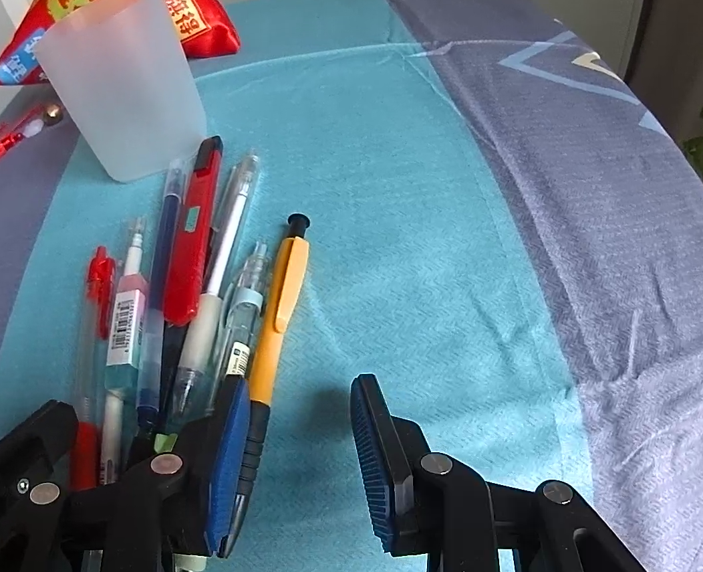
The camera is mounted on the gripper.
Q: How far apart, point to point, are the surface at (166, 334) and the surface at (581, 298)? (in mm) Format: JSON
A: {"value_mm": 159}
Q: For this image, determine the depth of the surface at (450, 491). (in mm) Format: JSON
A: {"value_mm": 71}
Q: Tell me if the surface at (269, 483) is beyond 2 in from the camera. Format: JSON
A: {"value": true}
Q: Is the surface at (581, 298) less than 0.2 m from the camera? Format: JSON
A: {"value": true}
